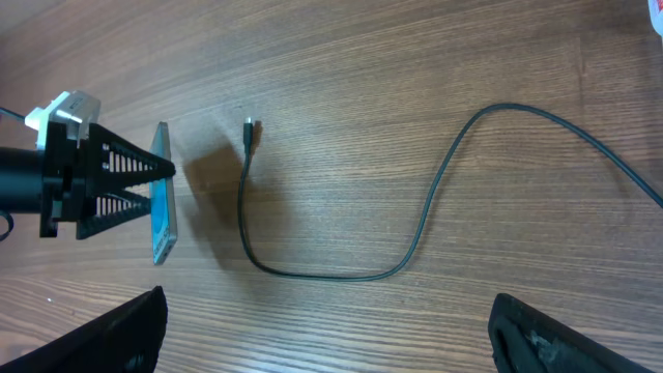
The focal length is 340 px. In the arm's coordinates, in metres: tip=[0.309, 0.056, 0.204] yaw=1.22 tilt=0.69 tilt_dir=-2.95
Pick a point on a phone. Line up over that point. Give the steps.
Phone: at (161, 202)
Spot straight below the gripper: (427, 259)
Offset right in the picture: about -0.245 m
Offset up in the picture: about 0.053 m
Picture right, in the arm's axes = (cos(yaw), sin(yaw)) = (cos(1.22), sin(1.22)) = (0.344, 0.939)
Picture up, in the arm's axes = (-sin(yaw), cos(yaw)) = (-0.939, 0.344)
Move = offset right * picture right + offset up * picture up = -0.245 * (0.344, 0.939) + 0.053 * (-0.939, 0.344) = (-0.134, -0.212) m
Target = tip + move = (0.309, 0.056) + (-0.134, -0.212) = (0.175, -0.156) m
Distance to move = sqrt((-0.134)^2 + (-0.212)^2) = 0.251 m
Lined up before moving (within 0.02 m)? 0.251 >= 0.02, so no
